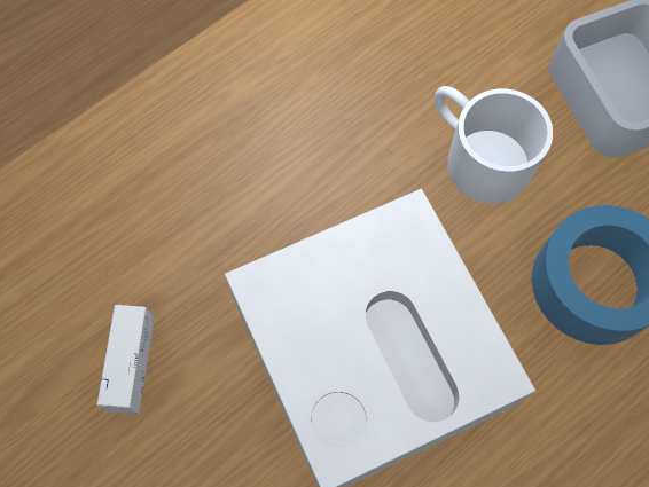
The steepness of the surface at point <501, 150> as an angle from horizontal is 0°.
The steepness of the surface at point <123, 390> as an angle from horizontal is 0°.
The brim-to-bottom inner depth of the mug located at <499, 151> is 6.5 cm.
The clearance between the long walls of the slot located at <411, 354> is 4.1 cm.
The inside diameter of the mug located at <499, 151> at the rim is 7.3 cm.
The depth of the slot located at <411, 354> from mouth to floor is 2.3 cm.
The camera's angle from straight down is 22°.
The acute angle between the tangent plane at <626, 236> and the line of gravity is 0°.
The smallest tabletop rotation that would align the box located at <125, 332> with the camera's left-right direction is 86°.
